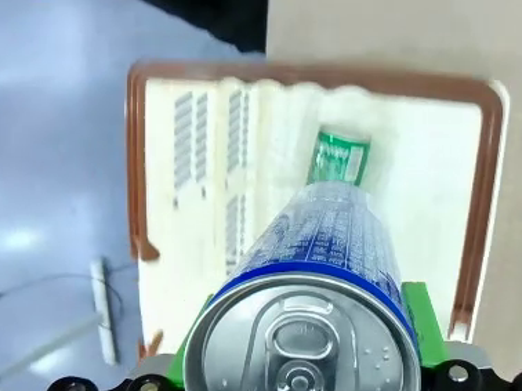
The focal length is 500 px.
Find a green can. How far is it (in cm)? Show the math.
Location: (340, 154)
Endpoints: (314, 154), (365, 165)
Span in pixels = √((365 − 314)² + (165 − 154)²) = 52 px
Actual span ≈ 4.8 cm
Depth = focal length × actual span ÷ span in pixels = 500 × 4.8 ÷ 52 = 46.2 cm
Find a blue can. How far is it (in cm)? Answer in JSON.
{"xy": [300, 369], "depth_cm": 10.6}
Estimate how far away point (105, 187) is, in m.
1.784
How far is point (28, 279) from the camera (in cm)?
208.9
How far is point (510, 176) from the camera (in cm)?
44.6
